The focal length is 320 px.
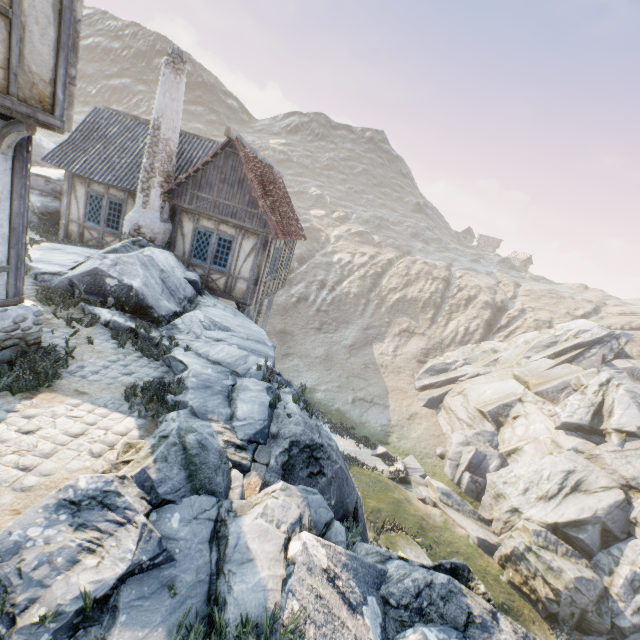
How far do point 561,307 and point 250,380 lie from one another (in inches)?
2043

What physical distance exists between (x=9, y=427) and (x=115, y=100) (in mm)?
104103

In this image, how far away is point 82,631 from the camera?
2.56m

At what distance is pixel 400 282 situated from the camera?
152ft

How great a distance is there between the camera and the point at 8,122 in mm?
4504

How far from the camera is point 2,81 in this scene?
13.0ft

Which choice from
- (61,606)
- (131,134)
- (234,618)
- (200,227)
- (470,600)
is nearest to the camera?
(61,606)

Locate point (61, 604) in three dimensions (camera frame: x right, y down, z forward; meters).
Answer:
(-2.06, 2.27, 2.55)

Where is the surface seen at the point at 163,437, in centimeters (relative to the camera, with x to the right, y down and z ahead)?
(-213, 160, 435)

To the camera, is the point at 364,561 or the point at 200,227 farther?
the point at 200,227

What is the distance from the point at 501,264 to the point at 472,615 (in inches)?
3147

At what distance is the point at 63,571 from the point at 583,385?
95.9ft

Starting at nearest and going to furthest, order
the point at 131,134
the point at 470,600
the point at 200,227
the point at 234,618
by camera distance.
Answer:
1. the point at 234,618
2. the point at 470,600
3. the point at 200,227
4. the point at 131,134

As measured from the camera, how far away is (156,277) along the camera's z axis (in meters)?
9.48

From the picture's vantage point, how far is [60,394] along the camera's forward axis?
208 inches

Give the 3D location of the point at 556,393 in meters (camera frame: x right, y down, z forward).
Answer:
(17.85, 5.55, 24.16)

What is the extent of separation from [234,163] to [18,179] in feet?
26.0

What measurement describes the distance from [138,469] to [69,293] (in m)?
7.14

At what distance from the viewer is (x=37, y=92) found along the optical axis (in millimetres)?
4352

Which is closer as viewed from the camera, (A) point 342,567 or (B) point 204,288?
(A) point 342,567

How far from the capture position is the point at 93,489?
324cm

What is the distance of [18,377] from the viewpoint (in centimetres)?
507

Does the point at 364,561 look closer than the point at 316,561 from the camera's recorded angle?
No
